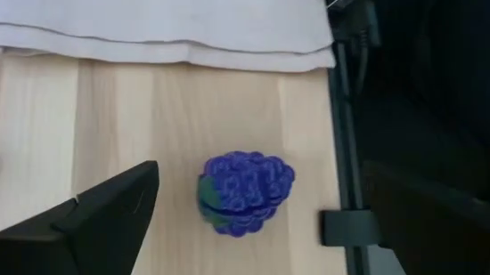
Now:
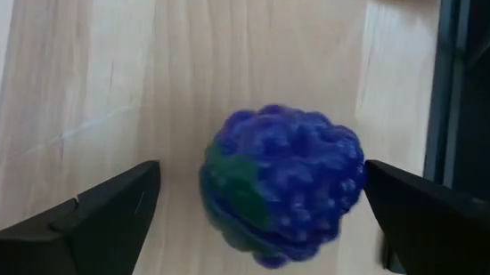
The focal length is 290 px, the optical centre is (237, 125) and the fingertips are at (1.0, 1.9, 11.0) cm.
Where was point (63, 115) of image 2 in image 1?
[108, 177]
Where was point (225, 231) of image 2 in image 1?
[212, 222]
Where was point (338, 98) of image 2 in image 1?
[271, 140]
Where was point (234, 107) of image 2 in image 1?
[207, 157]
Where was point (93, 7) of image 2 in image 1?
[118, 115]
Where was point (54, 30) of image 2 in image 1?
[98, 132]
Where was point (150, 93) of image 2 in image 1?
[155, 157]
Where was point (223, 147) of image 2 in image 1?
[201, 180]
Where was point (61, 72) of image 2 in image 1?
[104, 153]
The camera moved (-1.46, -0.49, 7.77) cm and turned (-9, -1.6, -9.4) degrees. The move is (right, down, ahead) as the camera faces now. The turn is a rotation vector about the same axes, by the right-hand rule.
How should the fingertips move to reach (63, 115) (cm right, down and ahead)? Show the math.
Same point in image 1: (108, 177)
Lens distortion: small
Corrected for the turn = (108, 177) rotated by (9, 1.6, 9.4) degrees = (116, 110)
Disparity in x = 116 − 63 = 53 px
Pixels from centre = 116 − 237 = -121 px
Depth = (focal length × move right − pixels from centre × move ahead) / disparity = (290 × (-1.46) − (-121) × 7.77) / 53 = (-423.4 − (-940.17)) / 53 = 516.77 / 53 = 9.8 cm
Right of the camera = (x − centre x) × depth / focal length = (63 − 237) × 9.8 / 290 = -5.9 cm
Down from the camera = (y − centre y) × depth / focal length = (115 − 125) × 9.8 / 290 = -0.3 cm
Offset = (right, down, depth) − fingertips = (-5.9, -0.3, 9.8) − (1.0, 1.9, 11.0) = (-6.9, -2.2, -1.2) cm
Between the fingers? no
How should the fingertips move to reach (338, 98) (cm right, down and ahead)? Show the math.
Same point in image 1: (271, 140)
Lens distortion: small
Corrected for the turn = (271, 140) rotated by (9, 1.6, 9.4) degrees = (280, 101)
Disparity in x = 280 − 338 = -58 px
Pixels from centre = 280 − 237 = 43 px
Depth = (focal length × move right − pixels from centre × move ahead) / disparity = (290 × (-1.46) − 43 × 7.77) / (-58) = (-423.4 − 334.11) / (-58) = -757.51 / (-58) = 13.1 cm
Right of the camera = (x − centre x) × depth / focal length = (338 − 237) × 13.1 / 290 = 4.6 cm
Down from the camera = (y − centre y) × depth / focal length = (98 − 125) × 13.1 / 290 = -1.2 cm
Offset = (right, down, depth) − fingertips = (4.6, -1.2, 13.1) − (1.0, 1.9, 11.0) = (3.6, -3.1, 2.1) cm
Between the fingers? no
